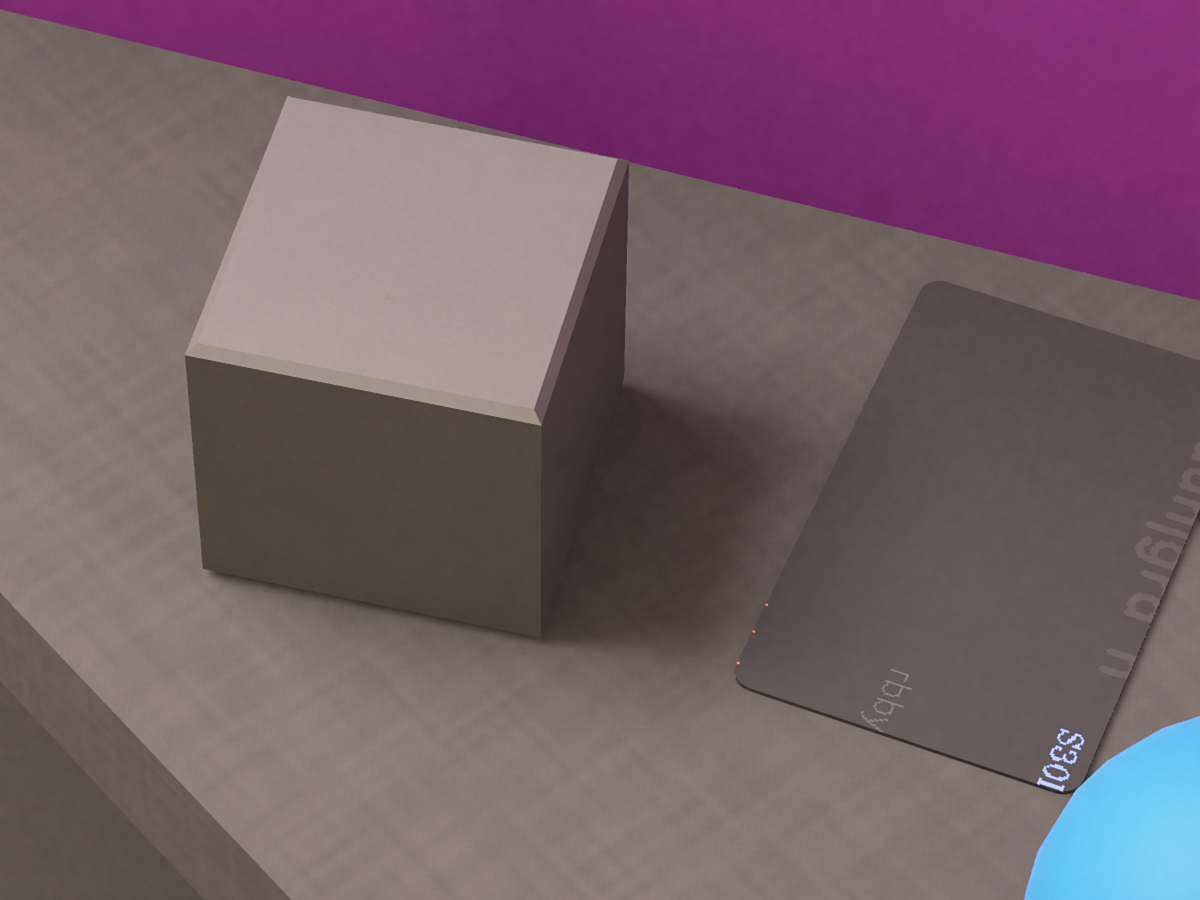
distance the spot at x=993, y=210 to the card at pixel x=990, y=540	6.0 cm
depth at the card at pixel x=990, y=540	74.1 cm
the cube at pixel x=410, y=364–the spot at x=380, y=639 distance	5.3 cm
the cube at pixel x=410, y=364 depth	69.4 cm
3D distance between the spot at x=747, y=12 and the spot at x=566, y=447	8.2 cm
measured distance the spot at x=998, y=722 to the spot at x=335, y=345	11.2 cm
